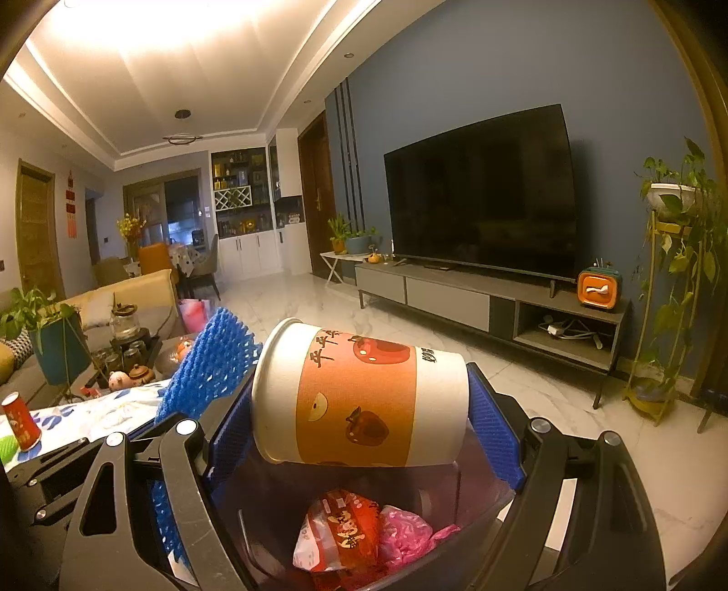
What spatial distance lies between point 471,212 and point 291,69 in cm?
265.6

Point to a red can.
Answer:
(20,420)

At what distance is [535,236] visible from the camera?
3.818 ft

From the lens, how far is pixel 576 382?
98.6cm

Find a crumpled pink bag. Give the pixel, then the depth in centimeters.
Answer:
(405, 537), 23.3 centimeters

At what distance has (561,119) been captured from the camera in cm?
81.7

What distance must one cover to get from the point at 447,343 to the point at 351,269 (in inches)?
70.69

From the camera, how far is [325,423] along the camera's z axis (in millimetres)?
94

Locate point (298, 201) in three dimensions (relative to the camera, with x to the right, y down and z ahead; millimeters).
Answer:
(-1066, -1619, 4420)

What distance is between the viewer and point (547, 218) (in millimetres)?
1079

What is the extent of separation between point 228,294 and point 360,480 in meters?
3.881

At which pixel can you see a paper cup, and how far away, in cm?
(360, 396), 9.7 cm

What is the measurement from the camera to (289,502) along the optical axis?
0.283 meters

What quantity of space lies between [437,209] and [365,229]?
122.6cm

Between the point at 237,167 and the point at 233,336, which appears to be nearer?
the point at 233,336

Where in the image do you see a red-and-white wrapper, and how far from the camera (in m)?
(337, 532), 0.247 m

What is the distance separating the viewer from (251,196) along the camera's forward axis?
4.460m

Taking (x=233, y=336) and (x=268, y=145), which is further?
(x=268, y=145)

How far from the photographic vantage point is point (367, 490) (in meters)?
0.323

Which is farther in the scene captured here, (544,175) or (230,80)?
(230,80)

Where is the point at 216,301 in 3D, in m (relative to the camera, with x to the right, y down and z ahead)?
(-1.890, 0.037, 3.297)
